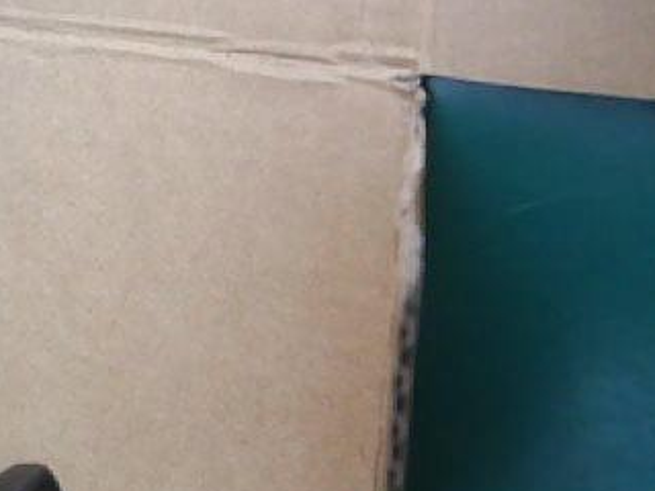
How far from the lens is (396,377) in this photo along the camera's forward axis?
0.175 metres

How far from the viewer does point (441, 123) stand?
16.4 cm

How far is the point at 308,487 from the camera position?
188mm

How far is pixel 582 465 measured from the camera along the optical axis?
0.555 feet

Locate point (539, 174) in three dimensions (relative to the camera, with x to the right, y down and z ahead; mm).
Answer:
(34, -11, 161)

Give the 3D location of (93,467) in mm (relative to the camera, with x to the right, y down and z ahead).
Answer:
(-47, 45, 204)

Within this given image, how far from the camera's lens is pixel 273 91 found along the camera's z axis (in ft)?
0.569

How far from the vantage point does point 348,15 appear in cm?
16.6

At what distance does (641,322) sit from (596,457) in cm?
2.5

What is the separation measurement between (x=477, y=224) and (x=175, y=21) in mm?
63

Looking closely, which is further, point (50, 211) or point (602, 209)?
point (50, 211)

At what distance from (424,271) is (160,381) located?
5.8cm

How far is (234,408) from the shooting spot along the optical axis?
190 mm

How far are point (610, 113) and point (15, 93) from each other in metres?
0.108

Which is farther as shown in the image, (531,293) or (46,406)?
(46,406)

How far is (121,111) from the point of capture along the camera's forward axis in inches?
7.26

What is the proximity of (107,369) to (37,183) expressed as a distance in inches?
1.50

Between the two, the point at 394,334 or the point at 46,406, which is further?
the point at 46,406

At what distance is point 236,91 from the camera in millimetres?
176

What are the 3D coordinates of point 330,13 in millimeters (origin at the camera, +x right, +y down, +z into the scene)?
(1, -38, 167)

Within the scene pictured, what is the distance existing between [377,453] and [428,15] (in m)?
0.077
